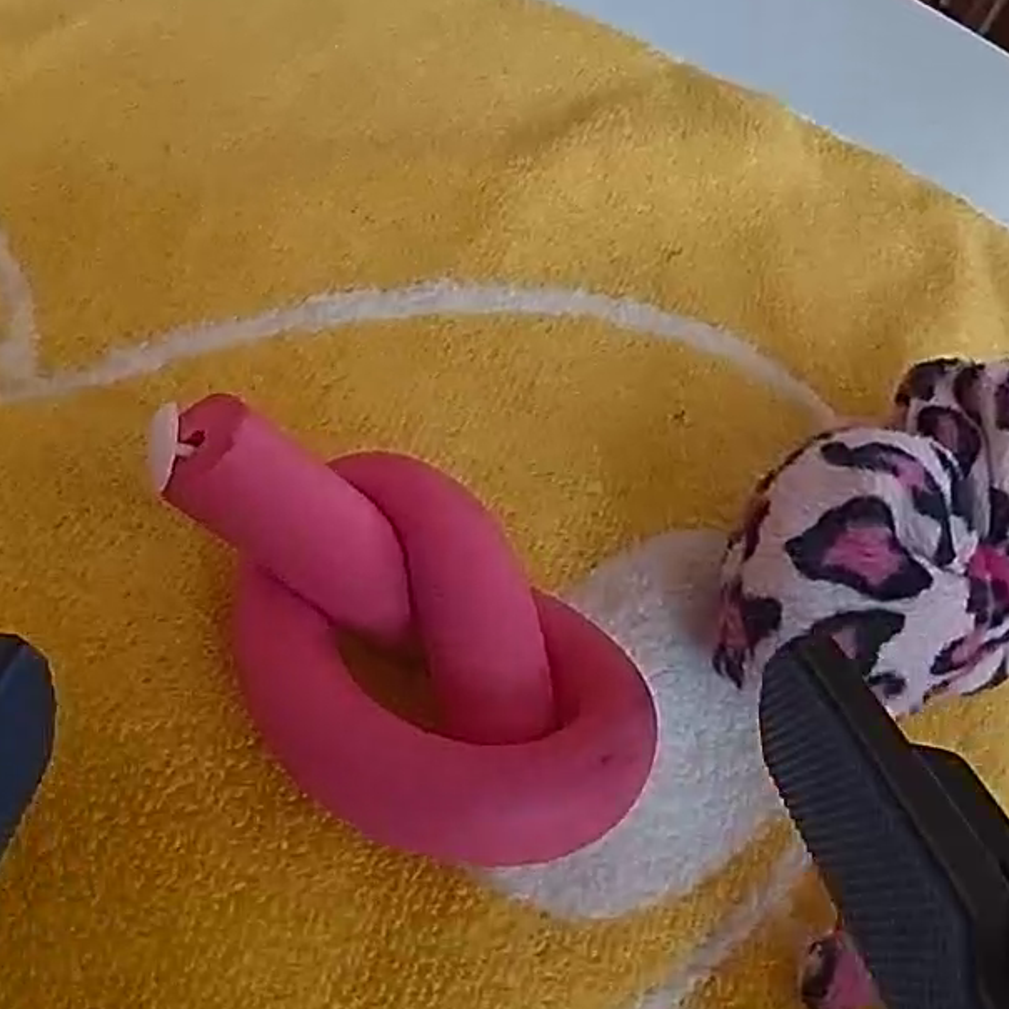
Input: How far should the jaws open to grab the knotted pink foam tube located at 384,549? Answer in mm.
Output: 41
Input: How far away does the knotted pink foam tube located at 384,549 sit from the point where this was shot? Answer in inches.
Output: 5.1
